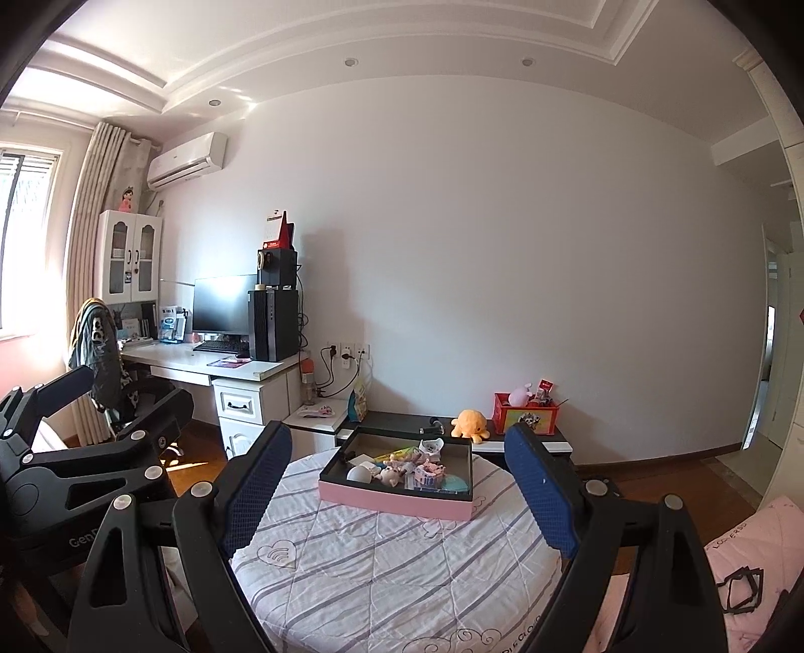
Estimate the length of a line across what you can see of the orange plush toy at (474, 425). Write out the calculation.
True span: about 18.8 cm
Edge pixels: (452, 419), (488, 430)
Span in the image = sqrt((488 - 452)^2 + (430 - 419)^2) = 38 px
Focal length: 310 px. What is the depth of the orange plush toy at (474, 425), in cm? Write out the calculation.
Distance from the camera = focal length * true span / span in the image = 310 * 18.8 / 38 = 153.4 cm
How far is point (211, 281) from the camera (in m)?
1.692
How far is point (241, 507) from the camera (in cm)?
7.3
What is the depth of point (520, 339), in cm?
163.2
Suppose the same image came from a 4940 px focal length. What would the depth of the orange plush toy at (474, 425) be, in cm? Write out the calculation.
Distance from the camera = focal length * true span / span in the image = 4940 * 18.8 / 38 = 2444.0 cm
